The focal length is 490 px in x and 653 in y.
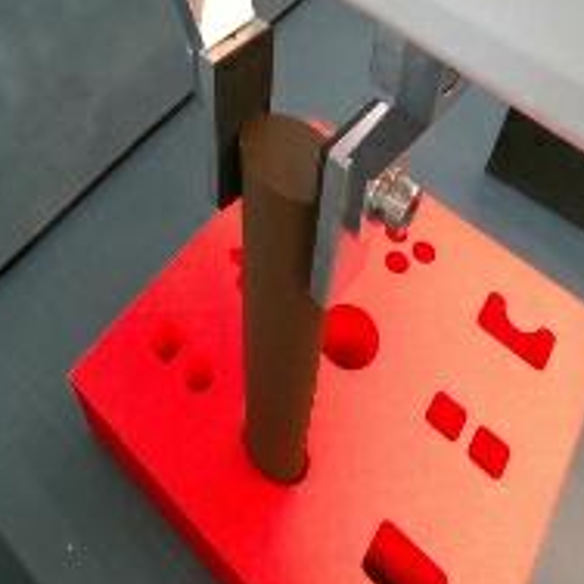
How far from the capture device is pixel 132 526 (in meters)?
0.27

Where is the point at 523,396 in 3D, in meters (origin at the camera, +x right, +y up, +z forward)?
(0.128, -0.044, 0.278)

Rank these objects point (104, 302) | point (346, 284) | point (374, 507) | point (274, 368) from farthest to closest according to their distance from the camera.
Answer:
1. point (104, 302)
2. point (374, 507)
3. point (274, 368)
4. point (346, 284)

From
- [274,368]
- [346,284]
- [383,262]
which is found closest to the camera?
[346,284]

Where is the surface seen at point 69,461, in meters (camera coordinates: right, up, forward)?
(-0.138, -0.079, 0.287)

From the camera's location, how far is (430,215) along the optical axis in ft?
1.12

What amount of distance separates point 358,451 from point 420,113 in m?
0.17

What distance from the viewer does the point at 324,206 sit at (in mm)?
124

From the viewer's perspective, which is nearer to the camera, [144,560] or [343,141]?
[343,141]

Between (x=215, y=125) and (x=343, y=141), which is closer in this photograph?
(x=343, y=141)

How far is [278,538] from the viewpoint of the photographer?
229mm

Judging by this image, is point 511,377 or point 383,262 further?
point 383,262

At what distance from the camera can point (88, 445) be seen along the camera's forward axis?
293 mm

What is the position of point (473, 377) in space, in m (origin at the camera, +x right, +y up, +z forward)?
(0.102, -0.036, 0.282)

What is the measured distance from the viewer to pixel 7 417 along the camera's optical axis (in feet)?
0.97

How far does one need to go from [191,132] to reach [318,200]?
0.34 metres

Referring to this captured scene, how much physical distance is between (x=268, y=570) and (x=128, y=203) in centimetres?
26.3

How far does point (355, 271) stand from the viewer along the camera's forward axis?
0.14 meters

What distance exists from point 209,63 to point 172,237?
260mm

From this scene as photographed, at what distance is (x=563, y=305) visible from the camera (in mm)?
312

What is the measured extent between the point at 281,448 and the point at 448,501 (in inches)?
3.52

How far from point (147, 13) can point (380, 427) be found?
34.3 cm

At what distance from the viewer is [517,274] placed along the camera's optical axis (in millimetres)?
321
